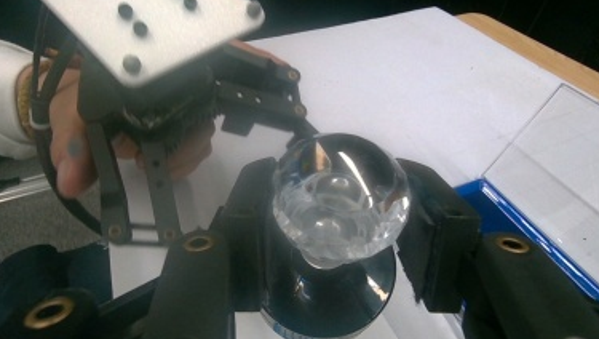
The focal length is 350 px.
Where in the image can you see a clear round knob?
(339,197)

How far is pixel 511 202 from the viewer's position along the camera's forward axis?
0.271 metres

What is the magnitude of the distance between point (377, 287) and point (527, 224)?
19.5 cm

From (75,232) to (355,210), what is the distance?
1.186 m

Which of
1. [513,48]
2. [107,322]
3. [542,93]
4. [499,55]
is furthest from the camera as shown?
[513,48]

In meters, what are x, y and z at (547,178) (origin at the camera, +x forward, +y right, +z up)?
(0.290, 0.212, -0.008)

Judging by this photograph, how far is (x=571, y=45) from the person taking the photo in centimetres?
128.4

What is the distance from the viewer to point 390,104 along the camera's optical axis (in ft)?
1.187

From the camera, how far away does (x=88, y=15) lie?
0.114m

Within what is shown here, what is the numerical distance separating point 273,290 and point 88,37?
9.8 centimetres

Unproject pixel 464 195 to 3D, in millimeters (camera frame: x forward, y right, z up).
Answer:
(257, 123, -20)

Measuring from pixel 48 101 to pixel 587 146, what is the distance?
43.1 centimetres

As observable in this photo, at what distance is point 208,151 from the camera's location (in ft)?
0.776

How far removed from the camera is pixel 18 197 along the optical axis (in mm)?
1129

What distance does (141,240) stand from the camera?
24.5 centimetres

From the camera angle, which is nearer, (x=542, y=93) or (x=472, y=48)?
(x=542, y=93)

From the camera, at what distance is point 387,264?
0.325 ft

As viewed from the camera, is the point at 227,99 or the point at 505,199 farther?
the point at 505,199
